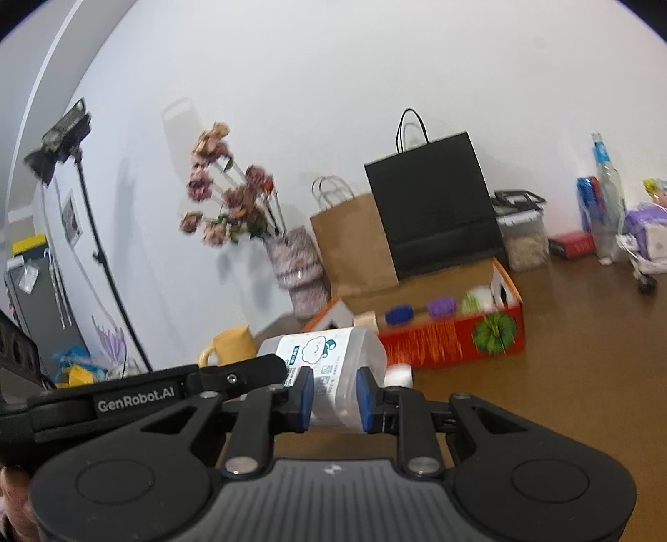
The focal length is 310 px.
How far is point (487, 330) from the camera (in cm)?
34.3
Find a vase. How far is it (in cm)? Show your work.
Location: (292, 253)
Opposite edges: (278, 282), (322, 266)
Span in the image = √((322 − 278)² + (282 − 266)²) = 47 px
Actual span ≈ 12.8 cm
Distance = focal length × actual span / span in the image = 310 × 12.8 / 47 = 84.4 cm
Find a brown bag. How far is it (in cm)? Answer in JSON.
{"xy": [348, 228], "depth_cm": 77.8}
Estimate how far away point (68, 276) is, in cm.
185.4
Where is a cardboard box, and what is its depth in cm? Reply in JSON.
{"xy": [462, 337], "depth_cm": 35.8}
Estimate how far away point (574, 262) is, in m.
0.513
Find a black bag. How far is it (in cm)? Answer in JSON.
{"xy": [429, 191], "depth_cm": 61.8}
